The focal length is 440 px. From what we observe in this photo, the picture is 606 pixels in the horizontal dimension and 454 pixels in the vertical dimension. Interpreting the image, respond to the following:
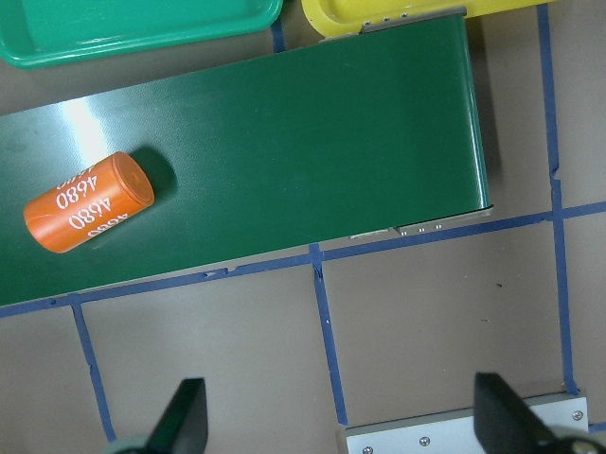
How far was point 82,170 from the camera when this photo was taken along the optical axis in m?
0.350

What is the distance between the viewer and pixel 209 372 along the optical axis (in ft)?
1.486

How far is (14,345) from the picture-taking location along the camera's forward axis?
1.468 ft

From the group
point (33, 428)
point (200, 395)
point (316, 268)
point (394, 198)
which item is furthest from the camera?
point (33, 428)

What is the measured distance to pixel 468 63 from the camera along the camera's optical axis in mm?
332

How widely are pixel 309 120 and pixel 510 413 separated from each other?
0.862 feet

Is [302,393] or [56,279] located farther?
[302,393]

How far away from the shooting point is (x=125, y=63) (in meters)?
0.399

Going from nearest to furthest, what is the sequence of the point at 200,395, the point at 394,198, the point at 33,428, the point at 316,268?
the point at 200,395, the point at 394,198, the point at 316,268, the point at 33,428

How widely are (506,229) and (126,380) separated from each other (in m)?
0.411

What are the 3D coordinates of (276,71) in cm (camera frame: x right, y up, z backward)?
(-2.2, 11.8, -33.4)

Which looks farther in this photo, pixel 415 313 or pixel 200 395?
pixel 415 313

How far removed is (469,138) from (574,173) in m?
0.151

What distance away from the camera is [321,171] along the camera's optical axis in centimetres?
34.5

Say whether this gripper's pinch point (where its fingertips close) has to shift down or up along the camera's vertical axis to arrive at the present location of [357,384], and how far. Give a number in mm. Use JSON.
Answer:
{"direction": "down", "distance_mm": 106}

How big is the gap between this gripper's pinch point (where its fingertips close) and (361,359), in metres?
0.305

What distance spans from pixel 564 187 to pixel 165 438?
428 mm

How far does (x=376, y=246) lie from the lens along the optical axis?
0.429 m

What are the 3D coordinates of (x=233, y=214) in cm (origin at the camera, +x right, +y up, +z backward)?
(-5.7, 1.0, -35.1)

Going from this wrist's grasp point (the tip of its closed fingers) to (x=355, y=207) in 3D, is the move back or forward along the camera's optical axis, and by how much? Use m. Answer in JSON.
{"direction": "forward", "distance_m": 0.189}

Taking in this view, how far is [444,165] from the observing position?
1.124 feet

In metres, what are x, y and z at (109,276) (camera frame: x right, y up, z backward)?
(-0.161, -0.041, -0.362)

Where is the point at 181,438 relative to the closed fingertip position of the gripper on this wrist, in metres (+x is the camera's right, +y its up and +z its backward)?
(-0.044, 0.002, 0.044)

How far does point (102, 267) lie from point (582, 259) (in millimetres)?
445

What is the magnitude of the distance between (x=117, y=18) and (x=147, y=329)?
0.966ft

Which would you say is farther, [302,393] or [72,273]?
[302,393]

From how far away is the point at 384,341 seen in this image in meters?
0.448
